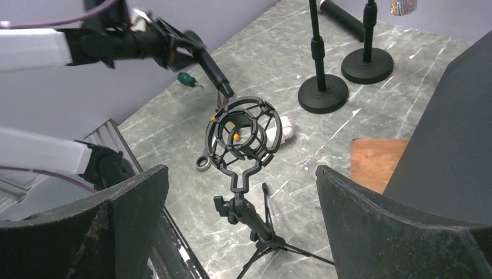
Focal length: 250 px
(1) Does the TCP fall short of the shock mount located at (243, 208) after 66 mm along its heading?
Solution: no
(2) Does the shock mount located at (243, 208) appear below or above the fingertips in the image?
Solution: below
